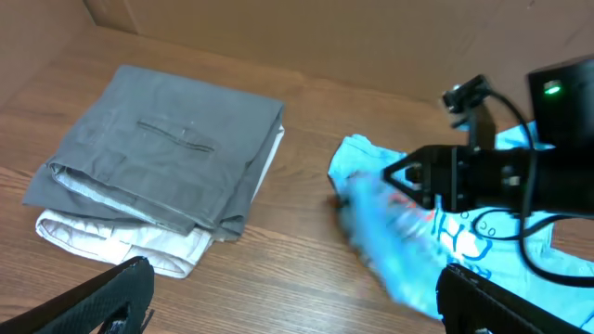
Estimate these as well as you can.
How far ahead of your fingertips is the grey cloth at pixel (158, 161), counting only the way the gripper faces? 12.3 inches forward.
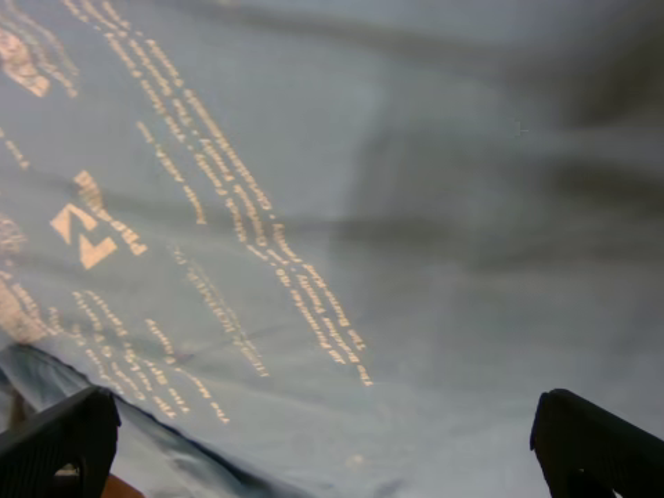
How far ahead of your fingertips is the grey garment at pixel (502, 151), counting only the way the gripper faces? 2.9 inches forward.
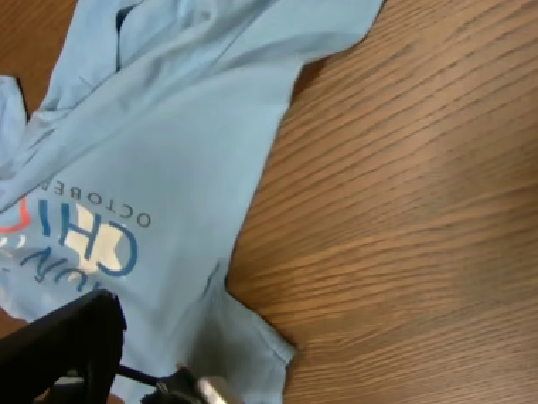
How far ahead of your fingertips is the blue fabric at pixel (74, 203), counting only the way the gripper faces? 12.5 inches forward.
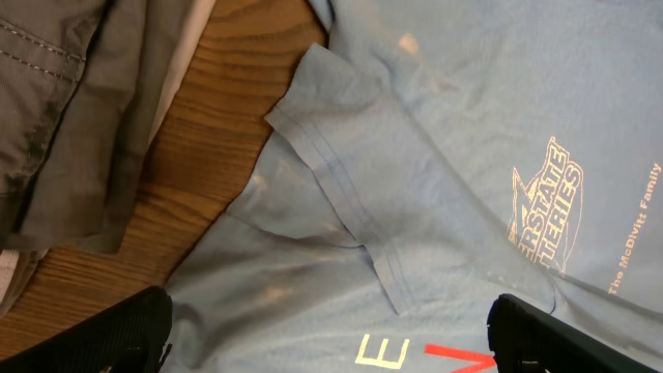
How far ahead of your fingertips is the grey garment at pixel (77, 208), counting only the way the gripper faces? 1.7 inches forward.
